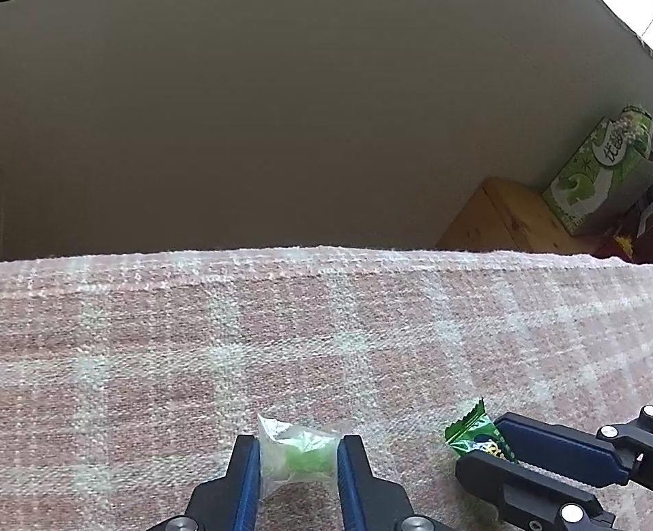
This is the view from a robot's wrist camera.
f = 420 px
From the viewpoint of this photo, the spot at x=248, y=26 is 43.0 centimeters away.
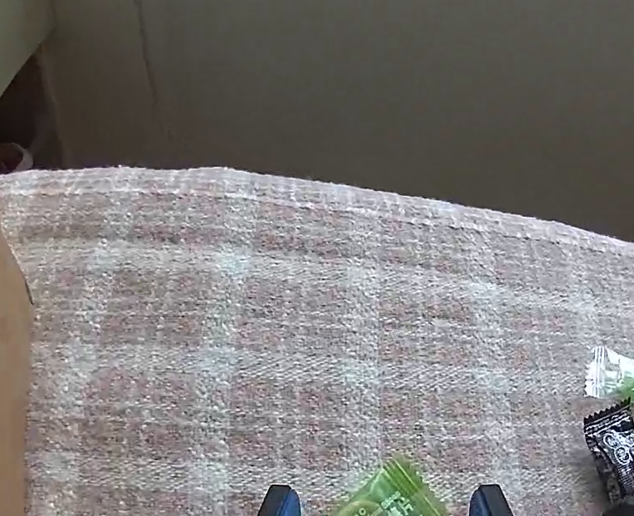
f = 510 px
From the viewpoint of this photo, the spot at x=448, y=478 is 14.8 centimeters away.
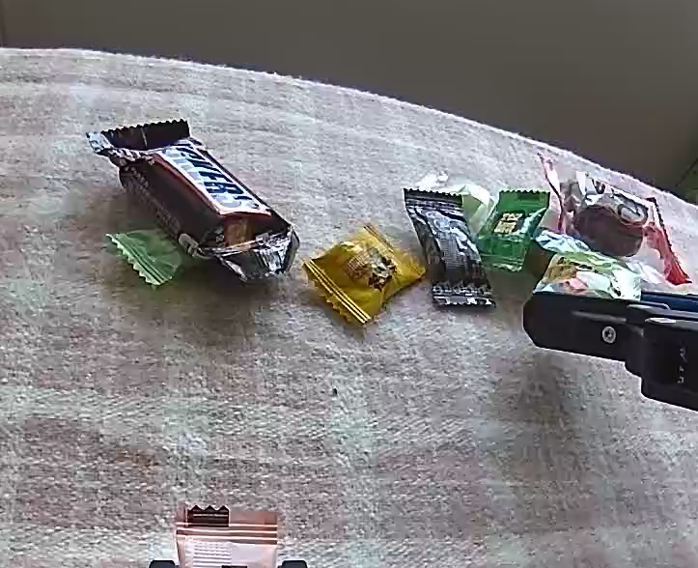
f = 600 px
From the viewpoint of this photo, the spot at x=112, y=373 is 15.3 centimeters away.
